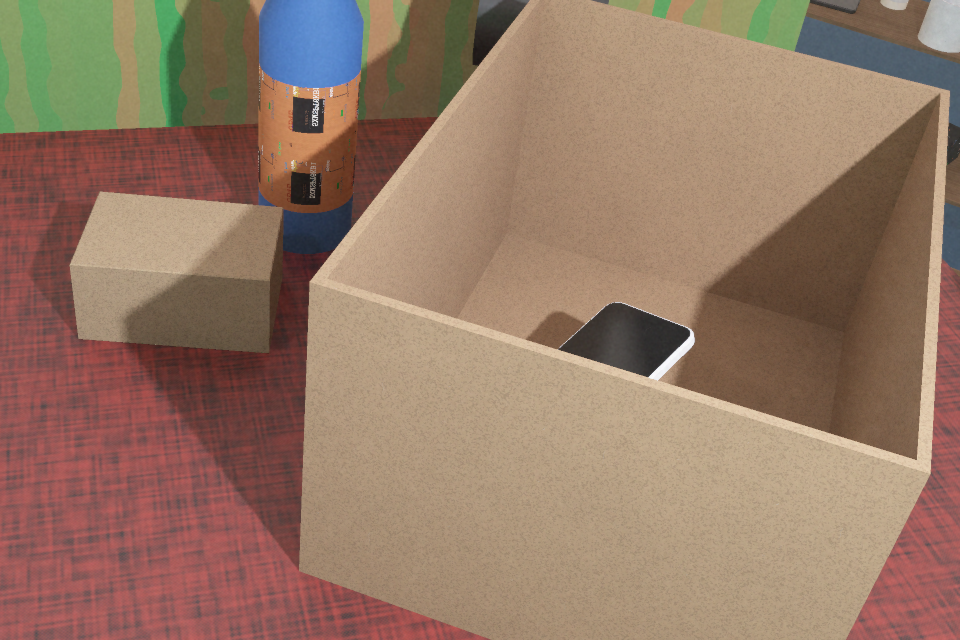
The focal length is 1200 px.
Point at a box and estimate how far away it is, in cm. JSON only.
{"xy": [178, 272], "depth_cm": 82.3}
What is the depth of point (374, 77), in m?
1.178
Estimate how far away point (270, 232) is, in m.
0.871
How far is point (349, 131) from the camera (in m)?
0.919
